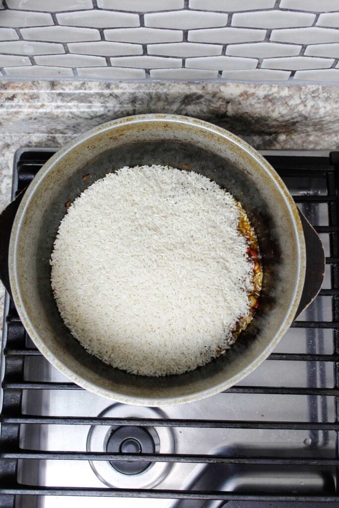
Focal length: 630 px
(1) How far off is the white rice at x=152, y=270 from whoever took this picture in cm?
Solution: Approximately 71.3 centimeters.
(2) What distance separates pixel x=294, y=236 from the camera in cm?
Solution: Approximately 67.2 centimeters.
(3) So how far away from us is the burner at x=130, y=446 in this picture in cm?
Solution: Approximately 72.3 centimeters.
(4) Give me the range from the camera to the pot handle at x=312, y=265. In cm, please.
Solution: Approximately 68.4 centimeters.
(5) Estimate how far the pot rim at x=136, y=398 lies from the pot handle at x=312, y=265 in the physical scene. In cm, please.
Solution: Approximately 23.4 centimeters.
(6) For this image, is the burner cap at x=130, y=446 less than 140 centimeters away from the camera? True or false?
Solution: True.
